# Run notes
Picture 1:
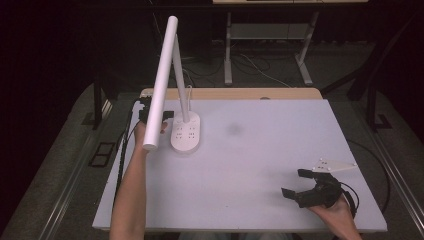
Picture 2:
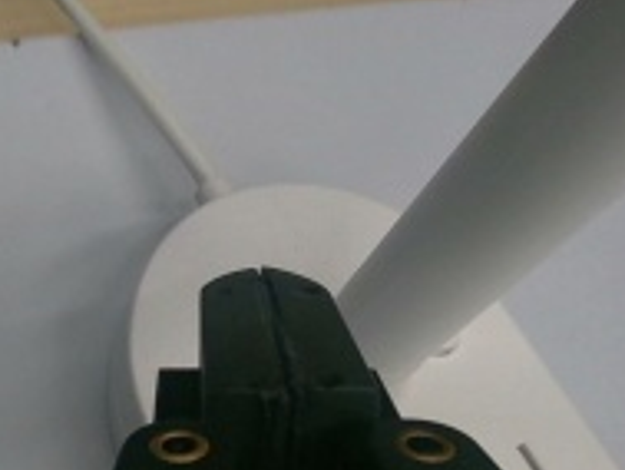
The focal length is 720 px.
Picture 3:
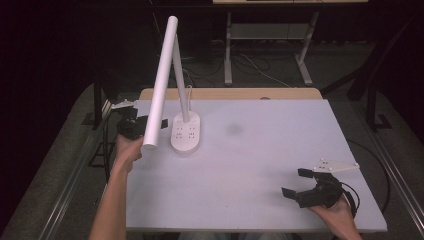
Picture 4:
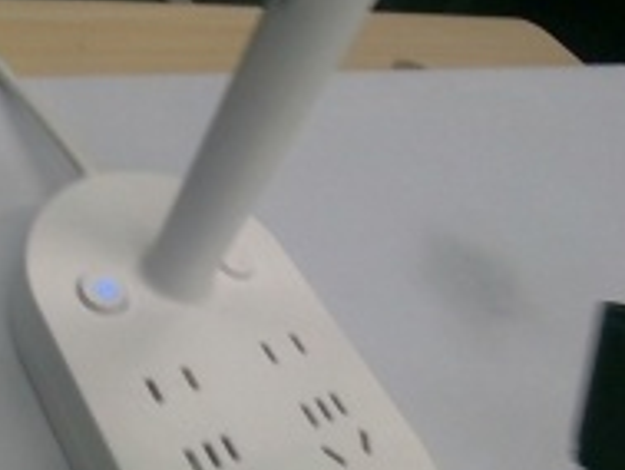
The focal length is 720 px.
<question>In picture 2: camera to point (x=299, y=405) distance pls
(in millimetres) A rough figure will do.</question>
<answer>77 mm</answer>
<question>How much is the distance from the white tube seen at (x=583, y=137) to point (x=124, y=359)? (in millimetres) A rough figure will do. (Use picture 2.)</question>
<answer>96 mm</answer>
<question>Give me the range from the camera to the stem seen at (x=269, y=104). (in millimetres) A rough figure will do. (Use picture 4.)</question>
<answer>181 mm</answer>
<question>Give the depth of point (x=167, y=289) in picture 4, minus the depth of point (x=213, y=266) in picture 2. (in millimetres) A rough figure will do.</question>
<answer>61 mm</answer>
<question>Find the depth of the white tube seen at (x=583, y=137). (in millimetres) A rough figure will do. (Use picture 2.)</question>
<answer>98 mm</answer>
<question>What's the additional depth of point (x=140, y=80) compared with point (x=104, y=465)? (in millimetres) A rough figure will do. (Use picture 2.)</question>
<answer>62 mm</answer>
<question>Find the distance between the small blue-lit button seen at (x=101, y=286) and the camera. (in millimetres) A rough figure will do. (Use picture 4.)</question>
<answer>214 mm</answer>
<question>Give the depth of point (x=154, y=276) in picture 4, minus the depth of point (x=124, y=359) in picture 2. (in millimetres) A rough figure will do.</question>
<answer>77 mm</answer>
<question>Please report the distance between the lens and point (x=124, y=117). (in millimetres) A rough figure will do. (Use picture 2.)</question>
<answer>219 mm</answer>
